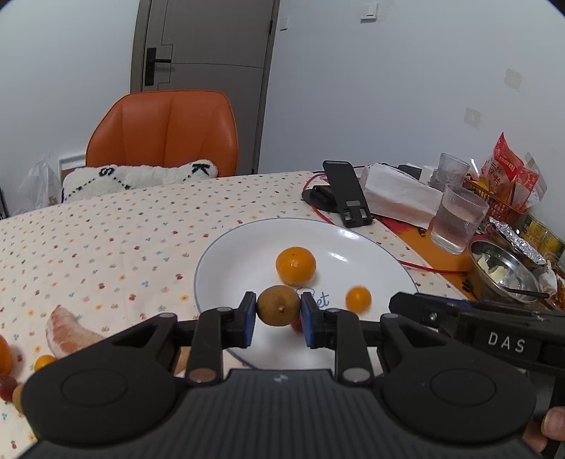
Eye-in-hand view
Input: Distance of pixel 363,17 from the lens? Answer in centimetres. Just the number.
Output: 77.8
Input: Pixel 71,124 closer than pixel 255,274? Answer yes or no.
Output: No.
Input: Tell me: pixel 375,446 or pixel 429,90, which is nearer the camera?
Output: pixel 375,446
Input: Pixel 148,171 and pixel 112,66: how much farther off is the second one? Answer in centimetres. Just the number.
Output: 39.6
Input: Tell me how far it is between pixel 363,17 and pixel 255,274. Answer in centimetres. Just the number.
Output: 115.3
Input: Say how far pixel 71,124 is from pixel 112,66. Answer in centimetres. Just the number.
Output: 40.7
